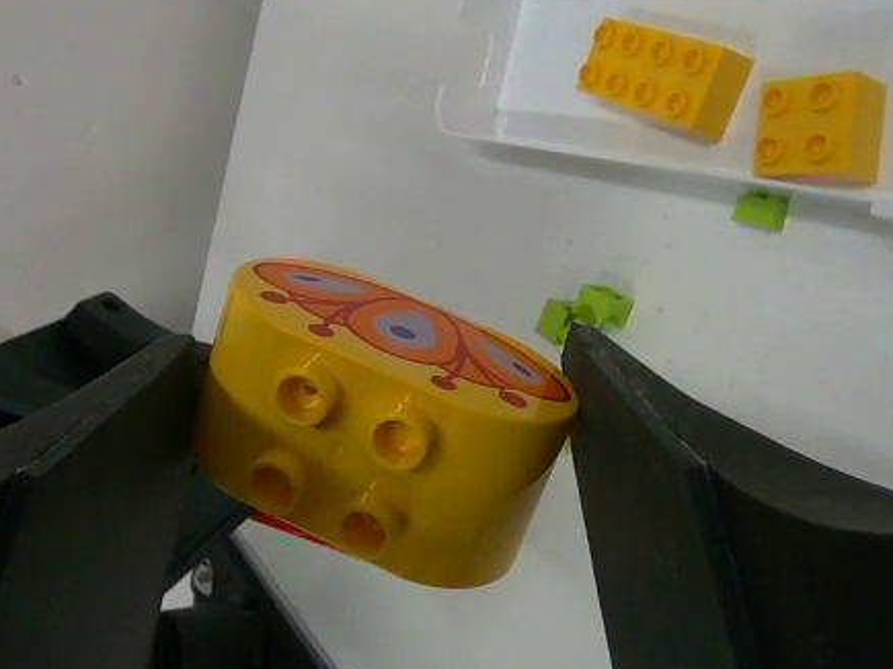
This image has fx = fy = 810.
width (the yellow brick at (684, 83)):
3 centimeters
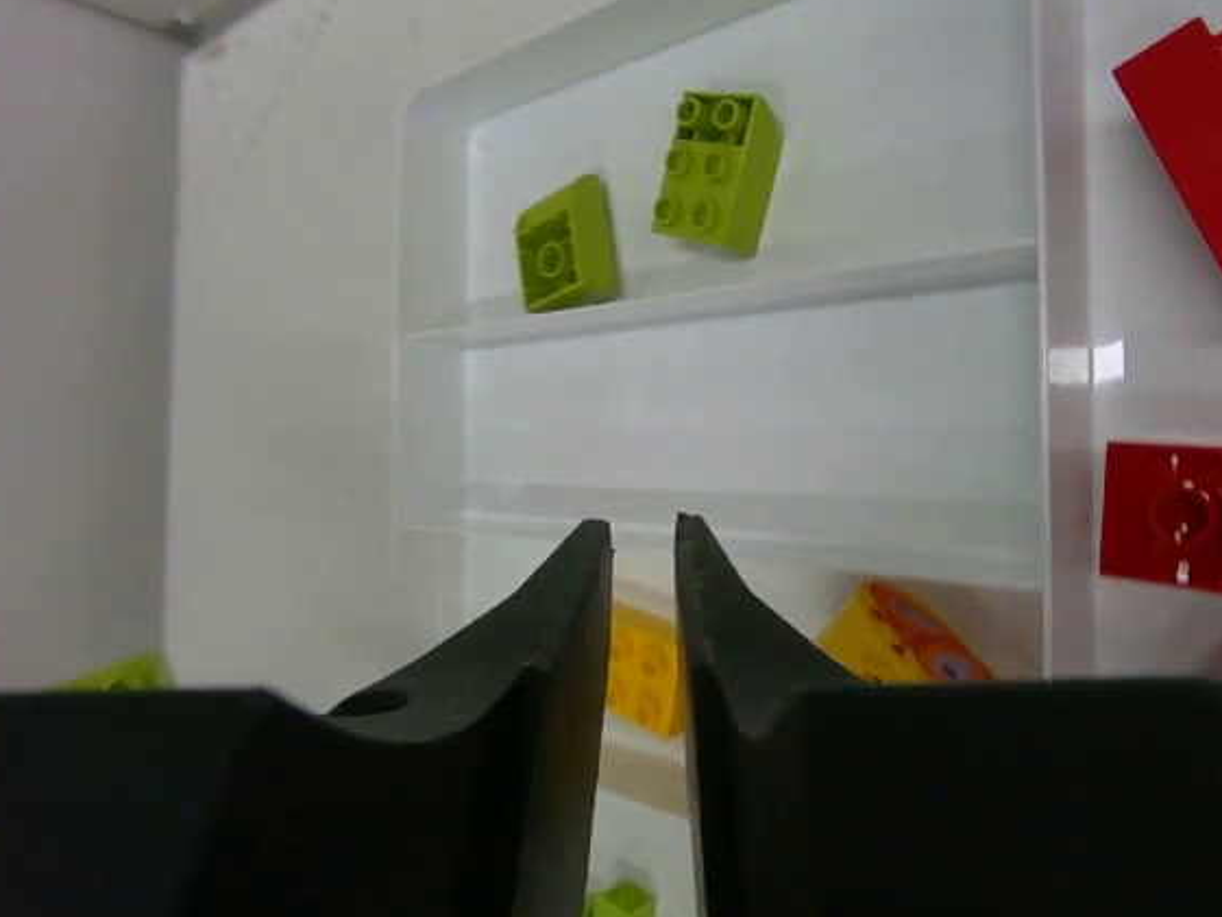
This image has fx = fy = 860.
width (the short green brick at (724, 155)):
4 centimeters
